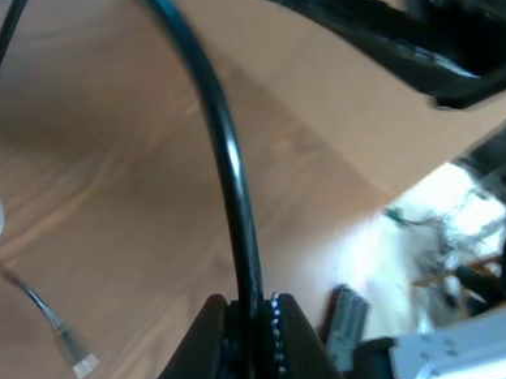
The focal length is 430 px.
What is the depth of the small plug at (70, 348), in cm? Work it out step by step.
True size ≈ 5.2 cm
Opposite edges: (59, 334), (90, 372)
Apparent size = √((90 - 59)² + (372 - 334)²) = 49 px
Depth = focal length × true size / apparent size = 430 × 5.2 / 49 = 45.6 cm
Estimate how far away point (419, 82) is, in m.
0.13
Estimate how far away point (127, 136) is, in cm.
66.4
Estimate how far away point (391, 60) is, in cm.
12.3
